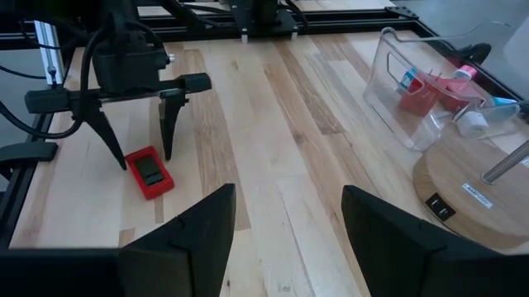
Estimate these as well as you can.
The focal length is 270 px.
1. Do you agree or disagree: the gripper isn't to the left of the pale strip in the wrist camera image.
disagree
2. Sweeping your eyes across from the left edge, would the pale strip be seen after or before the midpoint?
after
